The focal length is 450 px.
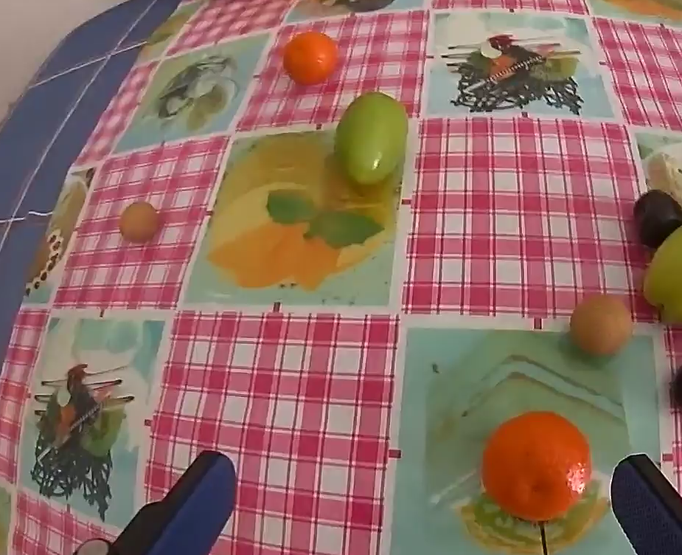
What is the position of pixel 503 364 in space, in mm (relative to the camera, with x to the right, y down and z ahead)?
(68, 36, 180)

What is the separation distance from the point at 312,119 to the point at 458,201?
0.375 feet

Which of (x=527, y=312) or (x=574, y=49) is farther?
(x=574, y=49)

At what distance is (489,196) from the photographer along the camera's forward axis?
0.219m

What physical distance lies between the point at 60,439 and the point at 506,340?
25.7 centimetres

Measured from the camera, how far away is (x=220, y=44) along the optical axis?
35.3cm

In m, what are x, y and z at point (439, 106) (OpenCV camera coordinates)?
(0.056, -0.104, 0.256)

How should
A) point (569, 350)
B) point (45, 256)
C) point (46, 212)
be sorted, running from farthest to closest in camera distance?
point (46, 212) → point (45, 256) → point (569, 350)

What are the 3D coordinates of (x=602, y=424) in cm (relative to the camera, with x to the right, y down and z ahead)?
(10.6, 6.0, 15.6)

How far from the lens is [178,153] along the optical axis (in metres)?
0.298

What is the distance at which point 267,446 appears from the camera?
7.53 inches

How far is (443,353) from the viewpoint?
18.9cm

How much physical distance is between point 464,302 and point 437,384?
3.9cm

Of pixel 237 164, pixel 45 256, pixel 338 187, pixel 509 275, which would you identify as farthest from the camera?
pixel 45 256

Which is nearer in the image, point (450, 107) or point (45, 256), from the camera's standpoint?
point (450, 107)

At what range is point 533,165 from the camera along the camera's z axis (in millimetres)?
220

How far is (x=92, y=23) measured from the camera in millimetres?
528

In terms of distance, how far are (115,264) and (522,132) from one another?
260 millimetres

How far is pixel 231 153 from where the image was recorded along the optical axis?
11.07 inches

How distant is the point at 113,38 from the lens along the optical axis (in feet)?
1.509

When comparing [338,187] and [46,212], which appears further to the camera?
[46,212]

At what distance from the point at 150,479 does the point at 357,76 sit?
0.272 m

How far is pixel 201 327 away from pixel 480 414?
0.476ft
